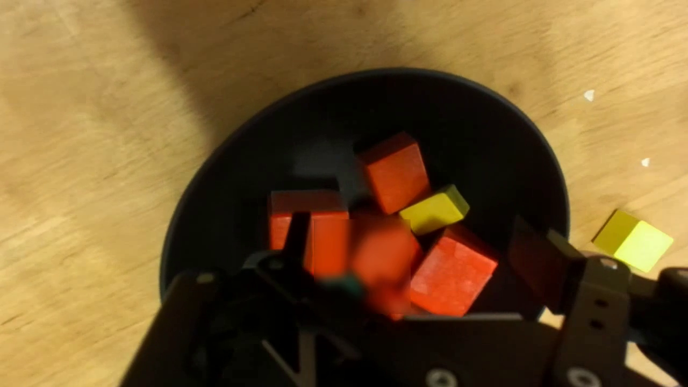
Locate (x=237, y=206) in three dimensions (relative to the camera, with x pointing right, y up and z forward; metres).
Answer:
(-0.053, -0.005, 0.193)

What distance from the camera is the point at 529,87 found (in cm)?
21.7

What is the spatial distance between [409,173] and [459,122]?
3.3 centimetres

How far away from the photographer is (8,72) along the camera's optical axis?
6.40 inches

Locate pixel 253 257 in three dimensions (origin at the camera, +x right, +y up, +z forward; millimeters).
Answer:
(-48, -32, 205)

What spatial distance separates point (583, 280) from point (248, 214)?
0.483ft

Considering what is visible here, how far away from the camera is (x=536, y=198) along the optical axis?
0.191 m

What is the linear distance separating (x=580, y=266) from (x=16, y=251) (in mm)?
242

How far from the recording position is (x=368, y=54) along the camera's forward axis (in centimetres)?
19.1

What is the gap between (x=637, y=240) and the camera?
25.3 centimetres

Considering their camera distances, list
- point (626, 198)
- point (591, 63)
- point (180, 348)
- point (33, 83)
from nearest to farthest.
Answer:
point (180, 348) → point (33, 83) → point (591, 63) → point (626, 198)

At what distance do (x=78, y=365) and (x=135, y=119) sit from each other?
14.7cm

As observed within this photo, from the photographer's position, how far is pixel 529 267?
14.8 centimetres

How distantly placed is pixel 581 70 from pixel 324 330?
0.214m

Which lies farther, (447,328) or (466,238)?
(466,238)

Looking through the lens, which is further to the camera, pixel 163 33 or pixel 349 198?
pixel 349 198

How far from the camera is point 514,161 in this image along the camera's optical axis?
0.188m

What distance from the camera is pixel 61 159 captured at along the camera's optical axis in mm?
180

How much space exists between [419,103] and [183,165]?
0.118 meters

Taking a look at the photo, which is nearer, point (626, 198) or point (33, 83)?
point (33, 83)

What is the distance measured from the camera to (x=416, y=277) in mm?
205

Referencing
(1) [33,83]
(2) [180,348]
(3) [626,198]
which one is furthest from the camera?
(3) [626,198]

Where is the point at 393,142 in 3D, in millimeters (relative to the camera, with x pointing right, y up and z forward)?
(24, 27, 195)
